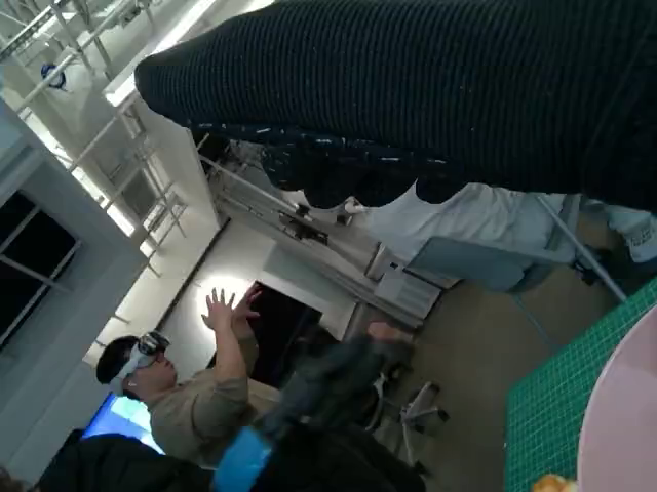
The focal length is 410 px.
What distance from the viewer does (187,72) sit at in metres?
0.084

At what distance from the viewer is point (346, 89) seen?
0.074 m

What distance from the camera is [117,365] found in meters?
1.155

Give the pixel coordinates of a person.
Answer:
(176,401)

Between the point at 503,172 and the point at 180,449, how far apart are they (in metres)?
1.128

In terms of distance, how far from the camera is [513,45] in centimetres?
6.4

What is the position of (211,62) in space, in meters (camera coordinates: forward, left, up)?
(0.082, 0.023, 0.036)

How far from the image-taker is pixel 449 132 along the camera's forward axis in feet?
0.232

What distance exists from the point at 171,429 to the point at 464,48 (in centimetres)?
113.9

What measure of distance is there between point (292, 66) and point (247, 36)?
0.039ft

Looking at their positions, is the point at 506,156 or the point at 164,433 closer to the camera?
the point at 506,156

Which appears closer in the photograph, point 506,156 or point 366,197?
point 506,156

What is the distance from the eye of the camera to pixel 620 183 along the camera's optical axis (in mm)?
64

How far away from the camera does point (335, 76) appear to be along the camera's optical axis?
0.073 m

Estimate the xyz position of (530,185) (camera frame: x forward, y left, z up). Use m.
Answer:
(0.072, -0.036, 0.010)

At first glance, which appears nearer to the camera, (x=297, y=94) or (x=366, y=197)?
(x=297, y=94)

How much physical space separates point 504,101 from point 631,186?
2.3 centimetres

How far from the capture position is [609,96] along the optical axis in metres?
0.059
